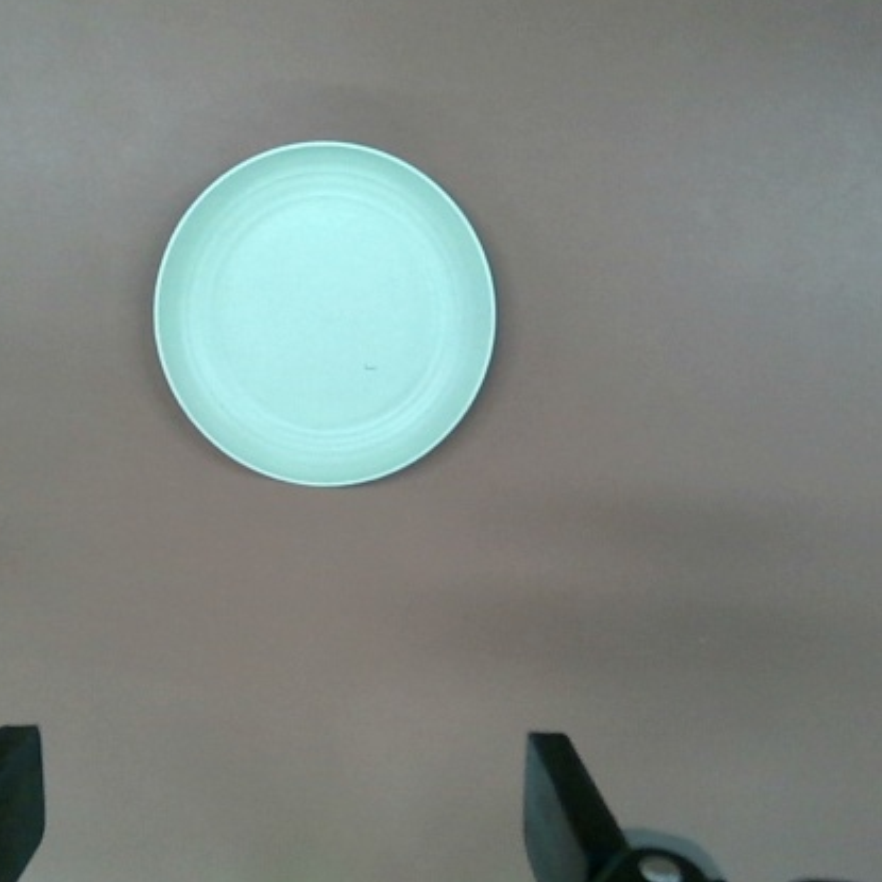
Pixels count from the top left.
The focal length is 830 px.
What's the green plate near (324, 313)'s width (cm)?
Best guess: 22.8 cm.
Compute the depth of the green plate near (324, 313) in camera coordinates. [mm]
The depth is 563 mm.
